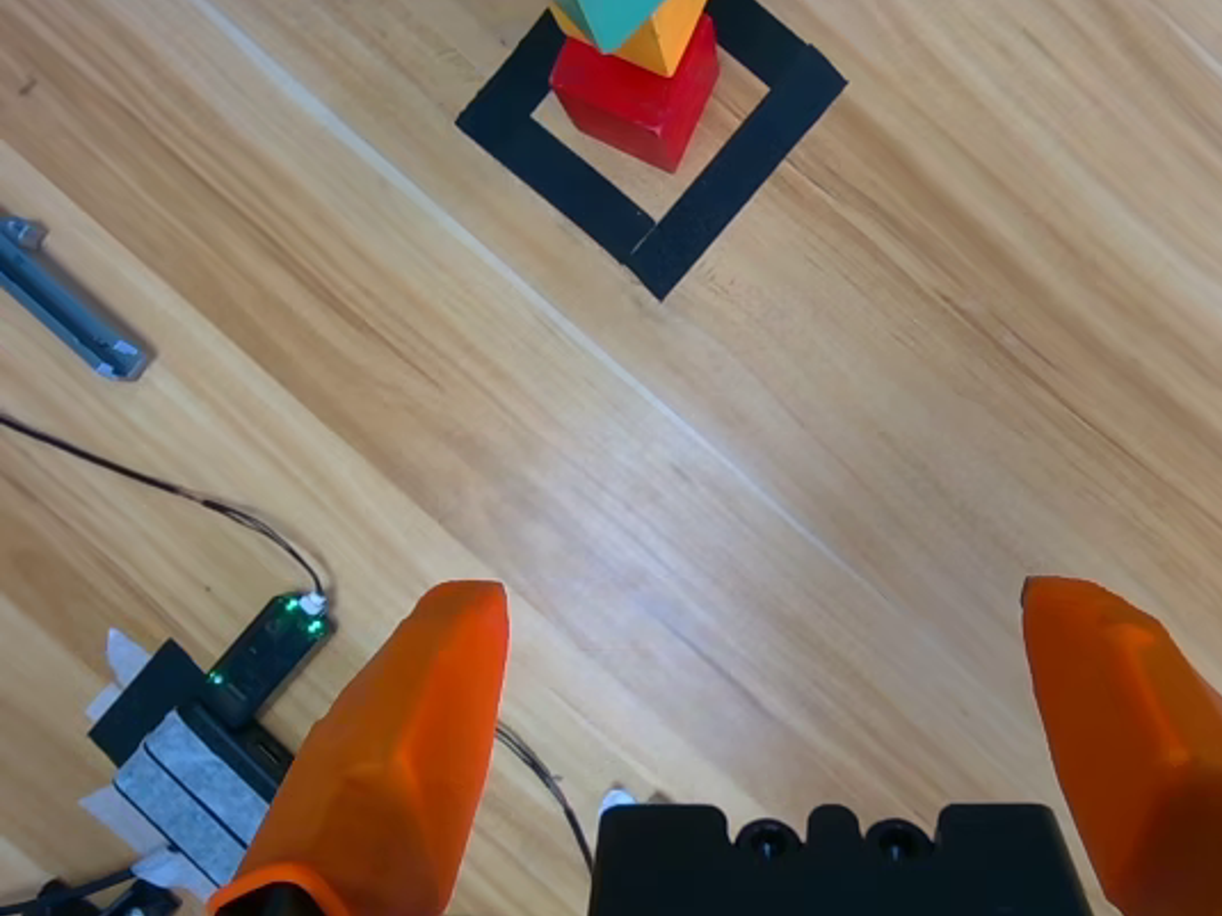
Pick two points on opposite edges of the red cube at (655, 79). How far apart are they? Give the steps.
Real size ≈ 5.1 cm
Edge pixels: (568, 42), (706, 102)
Apparent size = √((706 - 568)² + (102 - 42)²) = 150 px
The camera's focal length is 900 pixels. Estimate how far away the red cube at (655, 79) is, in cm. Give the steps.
Depth = focal length · real size / apparent size = 900 · 5.1 / 150 = 30.6 cm
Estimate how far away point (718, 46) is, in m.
0.32
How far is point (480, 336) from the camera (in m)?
0.34
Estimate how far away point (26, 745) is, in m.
0.36
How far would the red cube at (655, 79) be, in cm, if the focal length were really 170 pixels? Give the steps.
Depth = focal length · real size / apparent size = 170 · 5.1 / 150 = 5.8 cm
